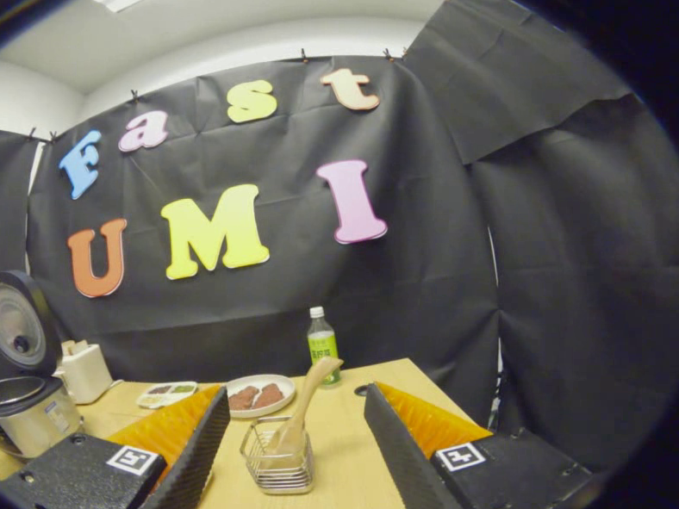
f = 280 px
The plate located at <259, 394> — depth? Report lengths in m.
about 0.551 m

For this image, determine the depth of the surface at <414, 322>. Report lengths in m.
about 0.841 m

Can you tell how far the cream box located at <86, 369> is from the camera? Report lengths in m.
about 0.470 m

How far is the surface at <499, 198> from where the picture was taken? Report lengths in m.
about 0.788 m

what is distance of the spoon located at <302, 405> to the camera
Report lengths in m.
about 0.292 m

Ranking the surface at <432, 310> and the small divided dish located at <168, 393> by distance from the camera, which comes out farther?
the surface at <432, 310>

Camera distance of the green bottle located at <322, 344>? Report lengths in m.
about 0.592 m

Measure the straight-line distance from the surface at <134, 202> to the plate located at <259, 394>. Report lengths in m.
about 0.875 m

